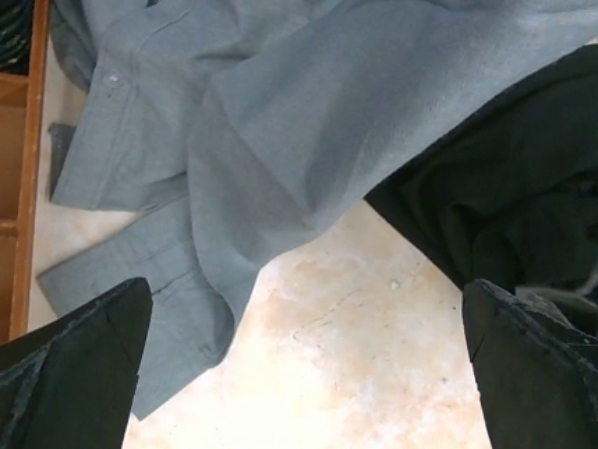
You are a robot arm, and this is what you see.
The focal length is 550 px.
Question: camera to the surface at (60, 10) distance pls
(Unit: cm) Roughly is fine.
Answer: 36cm.

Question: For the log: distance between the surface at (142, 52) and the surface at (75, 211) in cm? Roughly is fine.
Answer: 12cm.

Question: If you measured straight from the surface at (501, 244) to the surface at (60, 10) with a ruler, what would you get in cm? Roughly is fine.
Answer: 35cm.

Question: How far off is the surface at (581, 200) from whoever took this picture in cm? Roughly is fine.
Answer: 44cm.

